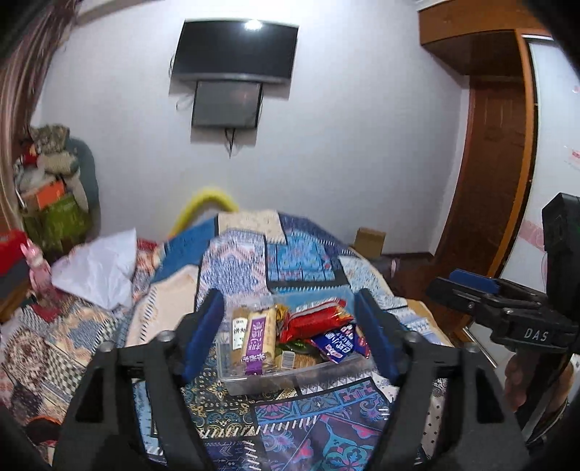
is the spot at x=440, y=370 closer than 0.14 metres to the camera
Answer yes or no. yes
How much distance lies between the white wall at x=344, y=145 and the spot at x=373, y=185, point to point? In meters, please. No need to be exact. 0.4 metres
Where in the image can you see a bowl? I can't find the bowl in this picture.
